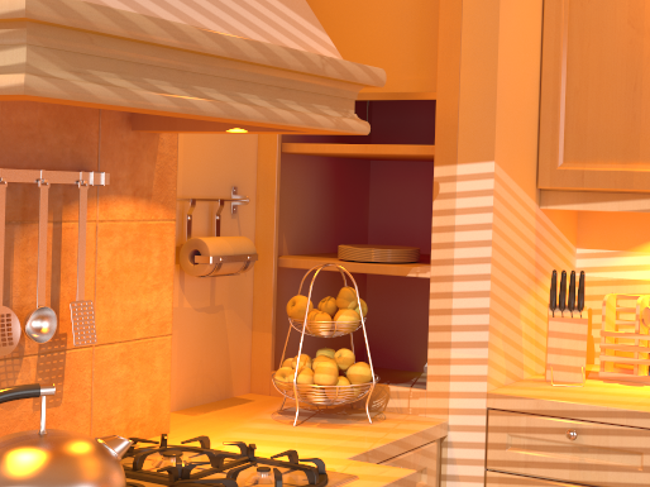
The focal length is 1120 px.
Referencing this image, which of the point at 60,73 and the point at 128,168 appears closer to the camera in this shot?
the point at 60,73

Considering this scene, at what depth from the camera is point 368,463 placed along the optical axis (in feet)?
7.59

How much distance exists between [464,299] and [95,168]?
3.07ft

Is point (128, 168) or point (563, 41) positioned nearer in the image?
point (128, 168)

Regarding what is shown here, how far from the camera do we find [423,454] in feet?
8.70

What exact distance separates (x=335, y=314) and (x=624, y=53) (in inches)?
38.5

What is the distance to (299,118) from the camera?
2.00m

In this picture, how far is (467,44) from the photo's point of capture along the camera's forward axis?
2703mm

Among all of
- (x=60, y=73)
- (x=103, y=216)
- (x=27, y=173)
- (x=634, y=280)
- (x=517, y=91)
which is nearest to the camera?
(x=60, y=73)

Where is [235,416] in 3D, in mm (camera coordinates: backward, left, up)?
(-2767, 212, -418)

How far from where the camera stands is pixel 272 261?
3032 millimetres

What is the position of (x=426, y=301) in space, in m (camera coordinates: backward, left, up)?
(-3.46, -0.31, -0.18)

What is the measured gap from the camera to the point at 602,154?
281 cm

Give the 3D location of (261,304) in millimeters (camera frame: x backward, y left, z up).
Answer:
(-3055, 169, -162)

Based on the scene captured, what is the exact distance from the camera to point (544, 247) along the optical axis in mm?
2973

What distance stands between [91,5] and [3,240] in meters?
0.70

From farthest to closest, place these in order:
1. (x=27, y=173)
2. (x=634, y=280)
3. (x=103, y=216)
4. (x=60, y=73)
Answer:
(x=634, y=280) → (x=103, y=216) → (x=27, y=173) → (x=60, y=73)

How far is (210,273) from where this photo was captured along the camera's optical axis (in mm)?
2748

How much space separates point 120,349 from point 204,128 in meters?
0.51

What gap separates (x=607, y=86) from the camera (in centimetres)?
280

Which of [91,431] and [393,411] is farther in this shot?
[393,411]

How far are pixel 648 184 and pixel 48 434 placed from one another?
5.41 ft

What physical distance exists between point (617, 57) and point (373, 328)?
1.23 metres
